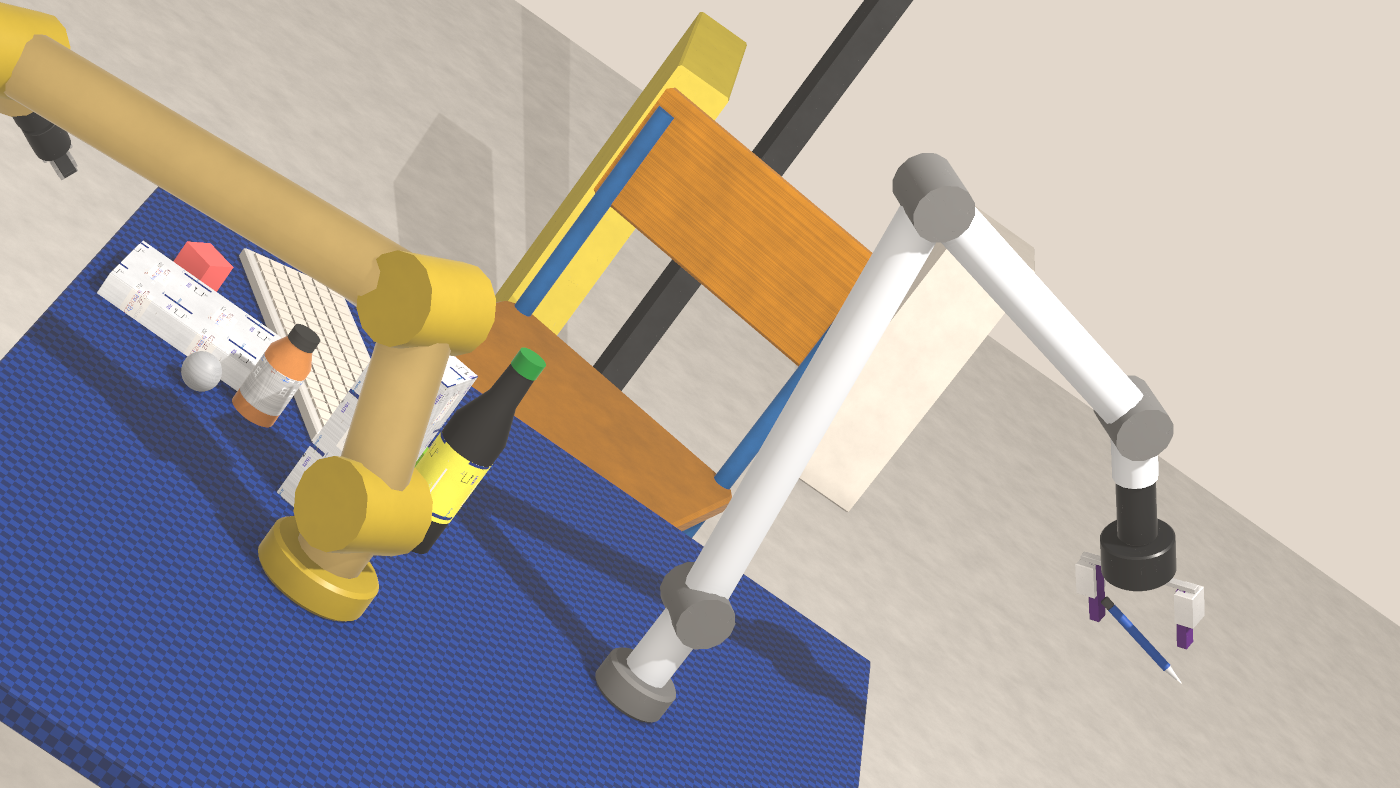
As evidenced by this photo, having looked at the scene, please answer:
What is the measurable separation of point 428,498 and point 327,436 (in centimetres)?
15.8

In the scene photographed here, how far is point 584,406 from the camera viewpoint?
4.599m

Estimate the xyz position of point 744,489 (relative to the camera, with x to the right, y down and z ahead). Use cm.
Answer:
(4.3, 9.2, 323.5)

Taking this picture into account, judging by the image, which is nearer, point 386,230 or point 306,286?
point 306,286

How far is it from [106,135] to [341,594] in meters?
0.474

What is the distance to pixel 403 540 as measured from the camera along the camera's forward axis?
308.5 cm

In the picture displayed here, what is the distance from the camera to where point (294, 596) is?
120.51 inches

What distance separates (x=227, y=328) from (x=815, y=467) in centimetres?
302.6

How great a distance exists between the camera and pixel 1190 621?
3.402 meters

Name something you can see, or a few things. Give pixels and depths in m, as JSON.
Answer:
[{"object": "cube", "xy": [204, 263], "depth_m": 3.478}, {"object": "pen", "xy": [1138, 637], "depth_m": 3.469}]

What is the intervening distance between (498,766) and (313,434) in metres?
0.486

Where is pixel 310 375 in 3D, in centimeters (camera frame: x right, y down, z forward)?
(-40.3, -1.9, 346.5)

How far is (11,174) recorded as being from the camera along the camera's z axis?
5.257m

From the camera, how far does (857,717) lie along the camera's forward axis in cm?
366.9

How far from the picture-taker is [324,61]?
21.779 feet

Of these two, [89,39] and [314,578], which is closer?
[314,578]

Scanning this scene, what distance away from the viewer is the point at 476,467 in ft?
10.753

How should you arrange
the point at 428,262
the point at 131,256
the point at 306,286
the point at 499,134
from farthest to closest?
the point at 499,134
the point at 306,286
the point at 131,256
the point at 428,262
